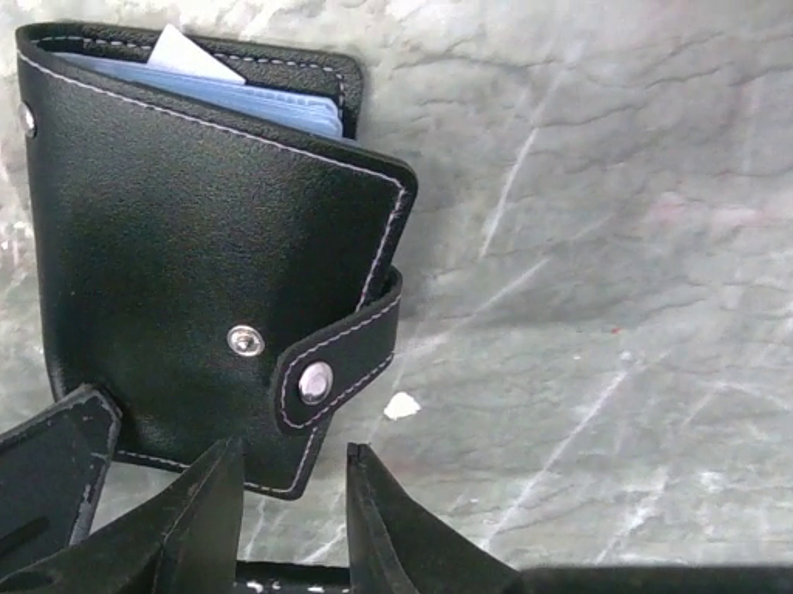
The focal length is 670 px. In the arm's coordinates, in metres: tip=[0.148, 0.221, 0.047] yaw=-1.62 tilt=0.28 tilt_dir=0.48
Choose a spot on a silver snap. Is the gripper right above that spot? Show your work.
Silver snap: at (315, 379)
Going straight down, the gripper lands at: (315, 351)
Offset right in the image ≈ 0.005 m
Offset up in the image ≈ 0.019 m (as if seen from straight overhead; perspective puts the point's pixel below the landing spot)
Image right, in the arm's axes = (cos(yaw), sin(yaw)) = (cos(-1.62), sin(-1.62)) = (-0.049, -0.999)
Image up, in the arm's axes = (-sin(yaw), cos(yaw)) = (0.999, -0.049)
Move = offset right × image right + offset up × image up = 0.005 × (-0.049, -0.999) + 0.019 × (0.999, -0.049) = (0.019, -0.006) m
New position = tip + move = (0.148, 0.221) + (0.019, -0.006) = (0.167, 0.215) m
Length of the move = √(0.019² + (-0.006)²) = 0.01992 m
Lined up (within 0.02 m)? 0.01992 < 0.02, so yes
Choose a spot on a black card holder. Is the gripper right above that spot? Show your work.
Black card holder: at (219, 217)
Going straight down, the gripper lands at: (315, 351)
Offset right in the image ≈ -0.017 m
Offset up in the image ≈ 0.046 m
Image right, in the arm's axes = (cos(yaw), sin(yaw)) = (cos(-1.62), sin(-1.62)) = (-0.049, -0.999)
Image up, in the arm's axes = (-sin(yaw), cos(yaw)) = (0.999, -0.049)
Move = offset right × image right + offset up × image up = -0.017 × (-0.049, -0.999) + 0.046 × (0.999, -0.049) = (0.047, 0.015) m
New position = tip + move = (0.148, 0.221) + (0.047, 0.015) = (0.195, 0.236) m
Length of the move = √(0.047² + 0.015²) = 0.049 m
Lined up (within 0.02 m)? 0.049 ≥ 0.02, so no
